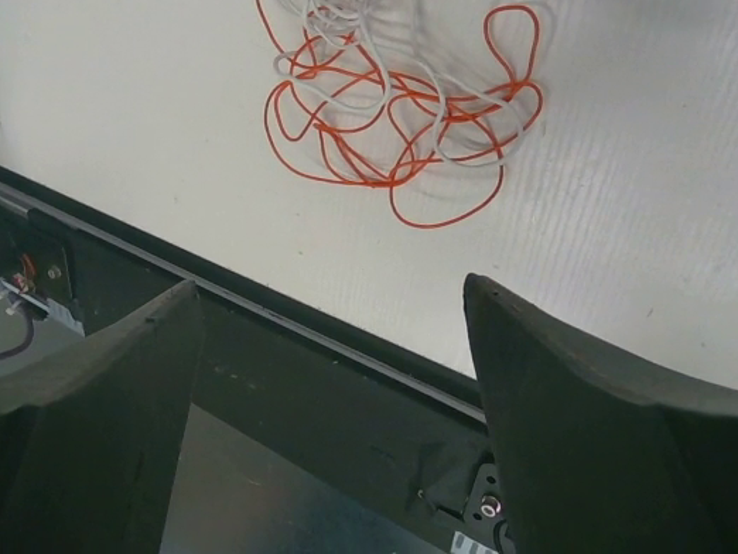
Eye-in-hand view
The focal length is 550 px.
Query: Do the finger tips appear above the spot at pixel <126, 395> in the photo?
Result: Yes.
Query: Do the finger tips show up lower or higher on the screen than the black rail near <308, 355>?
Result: In the image, the finger tips appear higher than the black rail near <308, 355>.
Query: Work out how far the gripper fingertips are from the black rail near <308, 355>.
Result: It measures 27.8 cm.
